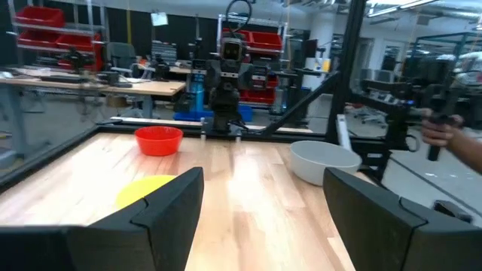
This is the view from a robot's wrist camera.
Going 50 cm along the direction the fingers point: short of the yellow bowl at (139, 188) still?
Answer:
no
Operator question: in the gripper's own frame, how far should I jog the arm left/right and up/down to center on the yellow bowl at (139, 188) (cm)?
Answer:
Move the gripper 17.1 cm to the left and 14.7 cm down.
